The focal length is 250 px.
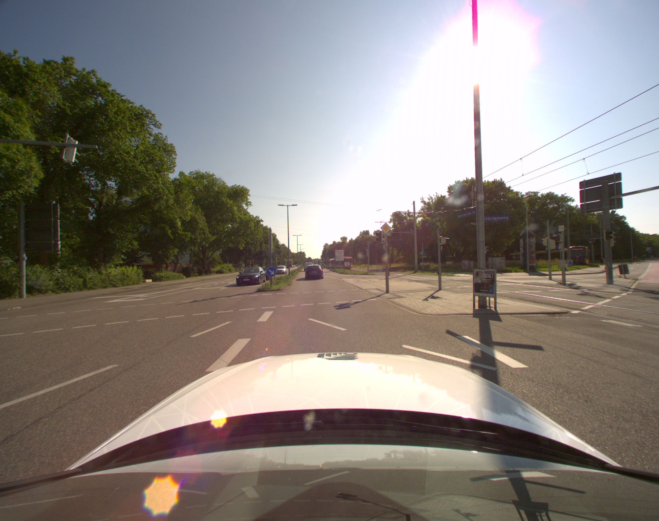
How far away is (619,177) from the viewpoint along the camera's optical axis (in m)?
14.7

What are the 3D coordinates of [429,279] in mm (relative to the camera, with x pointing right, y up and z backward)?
(8294, -1799, -21575)

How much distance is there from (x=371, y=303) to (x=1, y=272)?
21.5 m

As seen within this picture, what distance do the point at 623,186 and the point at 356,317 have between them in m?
19.3

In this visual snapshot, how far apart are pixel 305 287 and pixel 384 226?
643 centimetres

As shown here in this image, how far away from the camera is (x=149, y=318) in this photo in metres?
7.38

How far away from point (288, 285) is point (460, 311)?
11.6 m

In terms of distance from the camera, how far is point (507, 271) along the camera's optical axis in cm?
2882

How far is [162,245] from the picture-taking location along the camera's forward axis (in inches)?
1200

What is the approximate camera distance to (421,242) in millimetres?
55550

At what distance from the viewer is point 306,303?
9.50 m

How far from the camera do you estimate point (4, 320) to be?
824 centimetres

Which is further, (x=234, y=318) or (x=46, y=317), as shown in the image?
(x=46, y=317)

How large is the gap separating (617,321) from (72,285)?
28263 millimetres

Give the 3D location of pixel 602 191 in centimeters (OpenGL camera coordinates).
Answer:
(1659, 409, -1525)

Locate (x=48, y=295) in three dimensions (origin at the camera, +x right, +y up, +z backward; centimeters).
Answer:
(-1795, -226, -1550)

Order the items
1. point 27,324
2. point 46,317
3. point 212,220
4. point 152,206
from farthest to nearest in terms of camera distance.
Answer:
point 212,220 > point 152,206 > point 46,317 > point 27,324

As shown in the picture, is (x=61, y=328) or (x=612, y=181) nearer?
(x=61, y=328)

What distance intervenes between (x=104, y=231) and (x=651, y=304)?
33297 mm

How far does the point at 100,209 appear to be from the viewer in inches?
880

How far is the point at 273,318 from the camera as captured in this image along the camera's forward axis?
6881mm

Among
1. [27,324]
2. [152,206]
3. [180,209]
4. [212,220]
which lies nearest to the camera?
[27,324]
